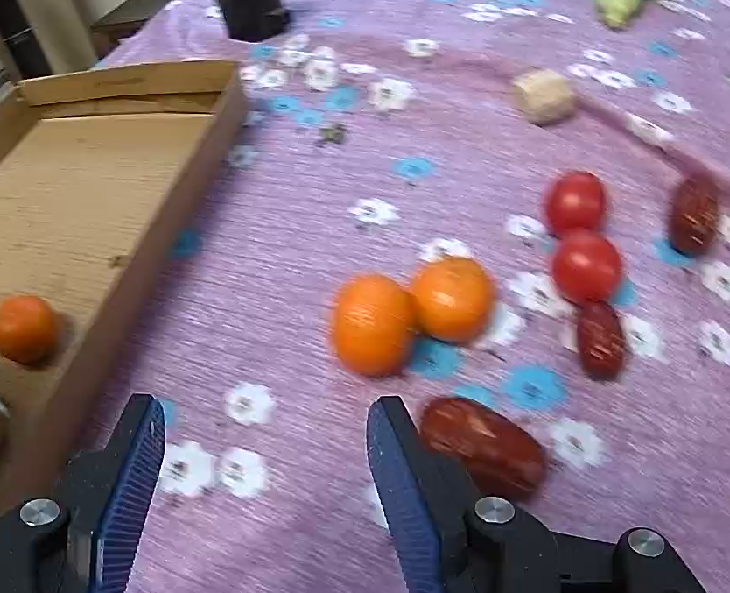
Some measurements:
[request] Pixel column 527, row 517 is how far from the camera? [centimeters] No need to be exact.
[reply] 8 centimeters
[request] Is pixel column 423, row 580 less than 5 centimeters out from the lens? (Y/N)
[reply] N
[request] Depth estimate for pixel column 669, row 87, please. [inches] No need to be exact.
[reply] 12 inches
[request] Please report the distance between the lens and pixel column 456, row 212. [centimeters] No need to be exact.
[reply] 26 centimeters
